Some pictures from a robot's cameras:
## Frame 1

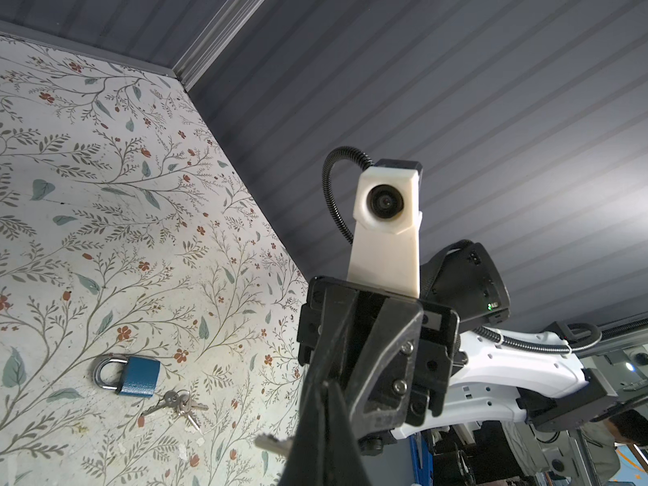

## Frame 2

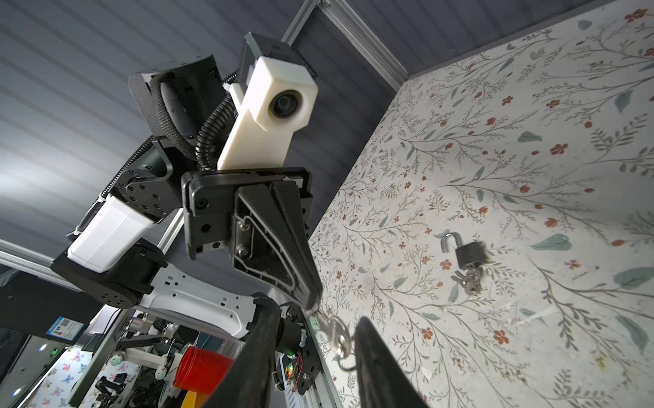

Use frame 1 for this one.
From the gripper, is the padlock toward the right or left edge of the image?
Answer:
left
